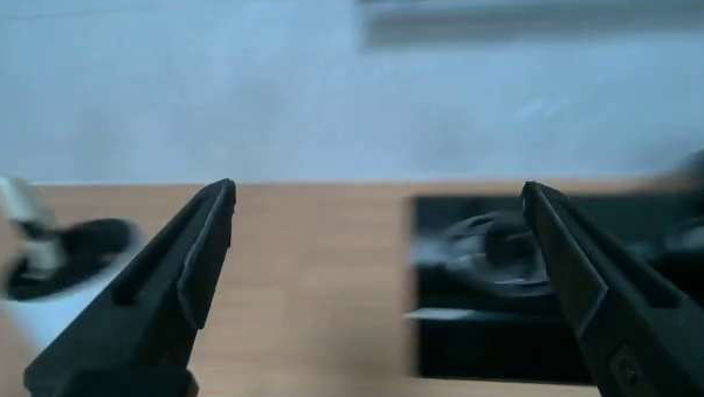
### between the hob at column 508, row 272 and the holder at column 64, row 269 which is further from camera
The hob

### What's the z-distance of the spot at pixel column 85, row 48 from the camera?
~30.0 in

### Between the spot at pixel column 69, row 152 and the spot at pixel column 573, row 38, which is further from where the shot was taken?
The spot at pixel column 69, row 152

